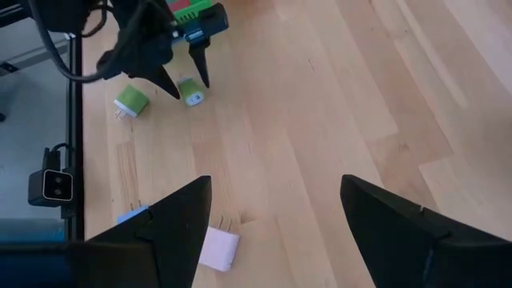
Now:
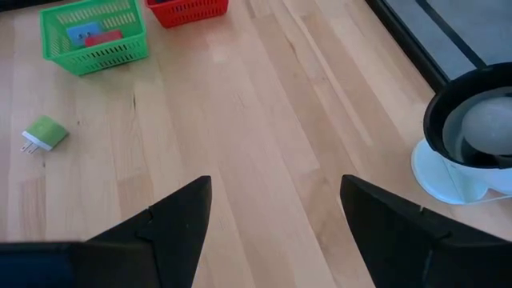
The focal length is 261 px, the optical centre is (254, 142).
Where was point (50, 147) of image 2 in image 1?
[135, 114]
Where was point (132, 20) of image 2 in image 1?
out of view
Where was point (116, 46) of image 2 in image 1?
[186, 14]
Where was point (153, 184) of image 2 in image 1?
[224, 147]
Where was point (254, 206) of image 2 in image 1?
[325, 170]
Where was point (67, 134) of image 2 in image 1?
[148, 102]
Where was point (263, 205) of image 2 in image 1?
[334, 170]
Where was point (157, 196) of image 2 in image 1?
[228, 158]
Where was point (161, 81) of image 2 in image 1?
[227, 46]
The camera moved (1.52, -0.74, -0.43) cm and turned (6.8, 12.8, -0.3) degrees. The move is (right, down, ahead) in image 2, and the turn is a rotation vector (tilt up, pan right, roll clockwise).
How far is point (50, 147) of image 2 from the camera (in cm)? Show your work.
Match in image 1: (135, 114)
Lens distortion: small
Corrected for the turn = (135, 114) rotated by (-6.8, -12.8, 0.3) degrees = (56, 143)
Parallax in x = 56 - 50 = 6 px, too small to triangulate
Depth ~ 37.3 cm
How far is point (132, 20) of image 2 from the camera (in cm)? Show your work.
Match in image 1: out of view, so can't triangulate
Depth ~ 47.9 cm
